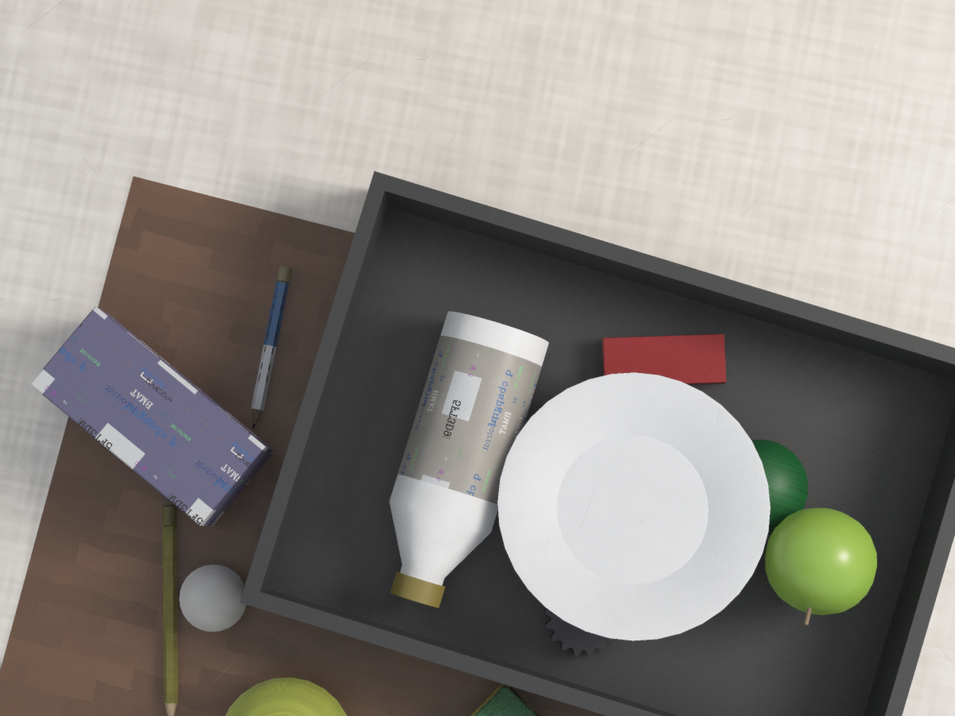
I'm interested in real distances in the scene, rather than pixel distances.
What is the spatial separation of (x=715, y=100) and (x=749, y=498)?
25.1 cm

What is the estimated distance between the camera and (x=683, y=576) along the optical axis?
1.491 meters

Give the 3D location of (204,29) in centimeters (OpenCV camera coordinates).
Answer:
(-16.6, -20.1, 157.6)

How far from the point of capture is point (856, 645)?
1.545m

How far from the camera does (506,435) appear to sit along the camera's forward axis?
1.502 metres

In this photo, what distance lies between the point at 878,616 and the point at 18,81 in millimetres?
612

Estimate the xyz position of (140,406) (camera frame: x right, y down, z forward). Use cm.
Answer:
(-19.4, 2.8, 148.3)

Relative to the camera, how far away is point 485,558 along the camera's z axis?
1549 mm

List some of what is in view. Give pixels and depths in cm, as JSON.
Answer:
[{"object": "ball", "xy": [212, 597], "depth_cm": 151.0}, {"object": "plate", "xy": [633, 506], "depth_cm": 150.3}]

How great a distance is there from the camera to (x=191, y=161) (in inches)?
61.80

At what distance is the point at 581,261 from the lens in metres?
1.539

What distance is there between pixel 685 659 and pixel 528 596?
0.102 meters

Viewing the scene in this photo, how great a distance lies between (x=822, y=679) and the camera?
1544mm

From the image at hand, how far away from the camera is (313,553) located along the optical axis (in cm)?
154.9

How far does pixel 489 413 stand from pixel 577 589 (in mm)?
114
